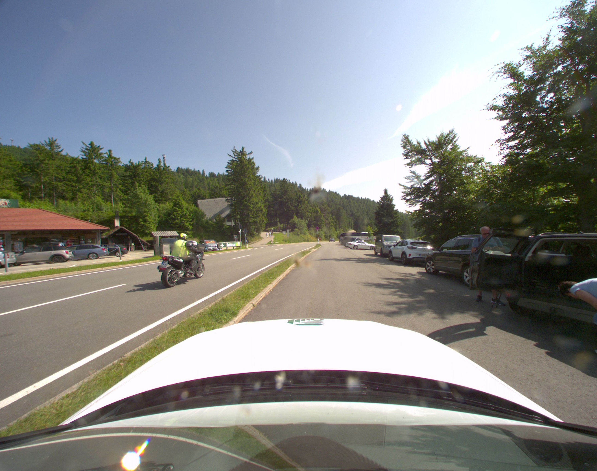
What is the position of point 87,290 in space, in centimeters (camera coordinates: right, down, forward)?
(-620, 159, 643)

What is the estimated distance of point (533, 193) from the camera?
411 inches

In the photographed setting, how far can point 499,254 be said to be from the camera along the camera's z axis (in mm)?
3945

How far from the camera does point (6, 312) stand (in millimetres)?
4603

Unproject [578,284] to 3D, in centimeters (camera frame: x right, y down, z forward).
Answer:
(370, 67, 300)

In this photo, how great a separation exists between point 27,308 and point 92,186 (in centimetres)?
7027

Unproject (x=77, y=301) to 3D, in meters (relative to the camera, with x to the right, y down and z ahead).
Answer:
(-5.39, 1.59, 5.34)

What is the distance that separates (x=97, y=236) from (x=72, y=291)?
100 feet

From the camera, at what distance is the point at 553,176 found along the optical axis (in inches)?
277

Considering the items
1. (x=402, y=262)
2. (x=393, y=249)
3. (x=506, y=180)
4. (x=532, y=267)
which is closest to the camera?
(x=532, y=267)

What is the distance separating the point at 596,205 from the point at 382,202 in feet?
126

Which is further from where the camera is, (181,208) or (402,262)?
(181,208)

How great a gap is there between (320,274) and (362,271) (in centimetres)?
211

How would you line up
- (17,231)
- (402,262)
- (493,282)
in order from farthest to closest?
(17,231)
(402,262)
(493,282)

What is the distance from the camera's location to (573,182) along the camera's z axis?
719 centimetres

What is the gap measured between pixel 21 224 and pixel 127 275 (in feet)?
96.7

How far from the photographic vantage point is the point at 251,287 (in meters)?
6.26

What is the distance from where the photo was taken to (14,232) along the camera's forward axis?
2413cm

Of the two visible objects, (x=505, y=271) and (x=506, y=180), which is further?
(x=506, y=180)

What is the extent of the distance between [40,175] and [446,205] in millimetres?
83632

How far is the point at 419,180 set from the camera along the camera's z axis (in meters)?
17.4

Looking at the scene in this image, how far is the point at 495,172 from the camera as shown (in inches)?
393

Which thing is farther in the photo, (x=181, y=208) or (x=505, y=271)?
(x=181, y=208)
